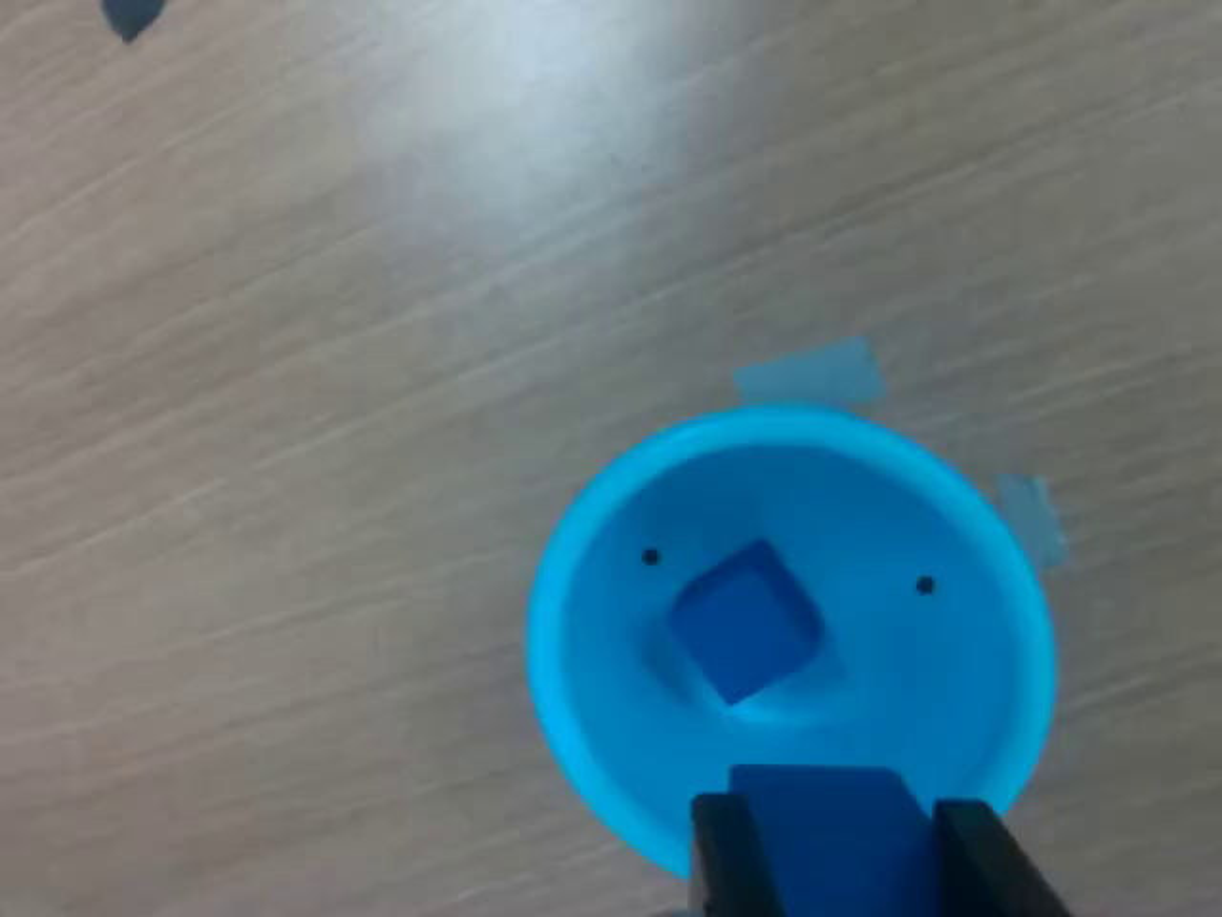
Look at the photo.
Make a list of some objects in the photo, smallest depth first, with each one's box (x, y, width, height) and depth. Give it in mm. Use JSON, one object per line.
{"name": "blue bowl", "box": [527, 407, 529, 468], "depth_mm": 272}
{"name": "blue tape piece", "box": [999, 474, 68, 93], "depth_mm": 284}
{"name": "blue tape piece", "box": [733, 336, 151, 71], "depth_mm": 285}

